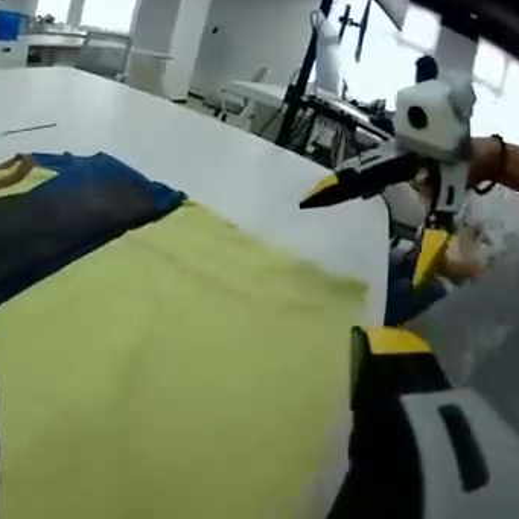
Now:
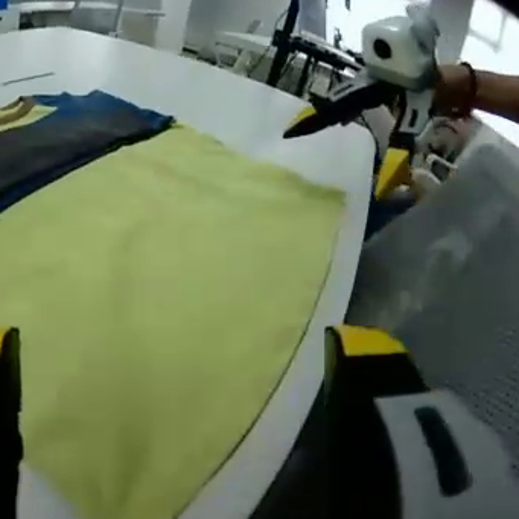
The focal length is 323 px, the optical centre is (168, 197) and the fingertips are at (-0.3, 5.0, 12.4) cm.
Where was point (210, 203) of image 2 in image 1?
[224, 305]
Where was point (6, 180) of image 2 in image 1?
out of view
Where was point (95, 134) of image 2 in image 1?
[97, 214]
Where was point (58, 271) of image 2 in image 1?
[55, 396]
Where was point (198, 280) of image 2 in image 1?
[211, 406]
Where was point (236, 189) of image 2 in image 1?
[252, 287]
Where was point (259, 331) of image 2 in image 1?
[276, 452]
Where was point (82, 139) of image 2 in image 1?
[83, 220]
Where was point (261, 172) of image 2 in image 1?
[278, 264]
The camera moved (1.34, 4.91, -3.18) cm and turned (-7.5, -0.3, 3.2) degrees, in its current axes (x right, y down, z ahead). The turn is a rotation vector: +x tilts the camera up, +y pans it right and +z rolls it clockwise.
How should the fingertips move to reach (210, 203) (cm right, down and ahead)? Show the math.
Match in image 1: (224, 305)
Lens distortion: too large to triangulate
Depth ≈ 29.2 cm
Right of the camera = (x − centre x) × depth / focal length = (210 − 168) × 29.2 / 323 = 3.8 cm
Down from the camera = (y − centre y) × depth / focal length = (203 − 197) × 29.2 / 323 = 0.5 cm
Offset = (right, down, depth) − fingertips = (3.8, 0.5, 29.2) − (-0.3, 5.0, 12.4) = (4.1, -4.5, 16.8) cm
Between the fingers? no
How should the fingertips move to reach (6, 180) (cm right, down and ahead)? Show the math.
Match in image 1: out of view, so can't triangulate
Depth ≈ 25.5 cm
Right of the camera ≈ -14.0 cm
Down from the camera ≈ -1.5 cm
Offset = (right, down, depth) − fingertips = (-14.0, -1.5, 25.5) − (-0.3, 5.0, 12.4) = (-13.7, -6.5, 13.1) cm
Between the fingers? no
